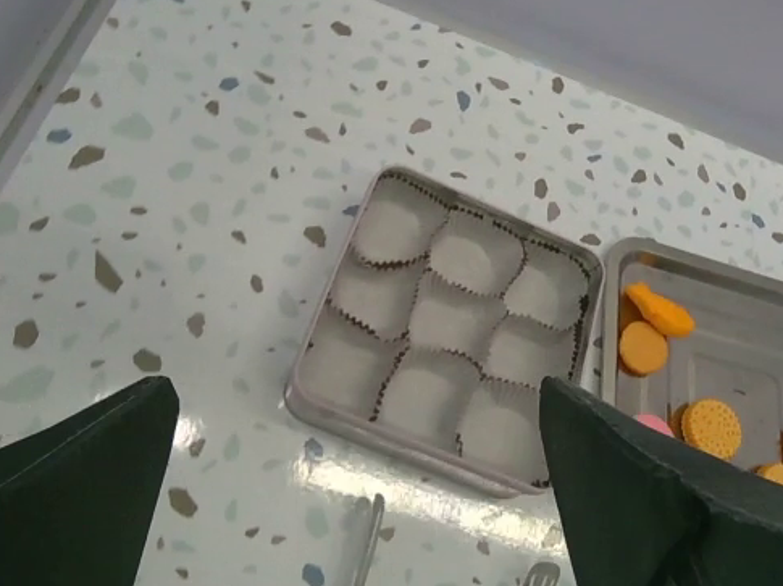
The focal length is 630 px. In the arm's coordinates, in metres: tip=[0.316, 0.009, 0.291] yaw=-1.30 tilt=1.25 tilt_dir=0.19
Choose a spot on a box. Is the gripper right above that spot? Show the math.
Box: at (444, 330)
Where the gripper would land: (267, 491)
Gap right in the picture ~ 0.113 m
Gap up in the picture ~ 0.108 m
Picture right, in the arm's axes = (cos(yaw), sin(yaw)) = (cos(-1.30), sin(-1.30)) = (0.267, -0.964)
Picture up, in the arm's axes = (-sin(yaw), cos(yaw)) = (0.964, 0.267)
Move = gap right * picture right + gap up * picture up = 0.113 * (0.267, -0.964) + 0.108 * (0.964, 0.267) = (0.134, -0.080) m
Target = tip + move = (0.316, 0.009) + (0.134, -0.080) = (0.450, -0.071) m
Length of the move = sqrt(0.134**2 + (-0.080)**2) = 0.156 m
Lined up (within 0.02 m)? 0.156 >= 0.02, so no
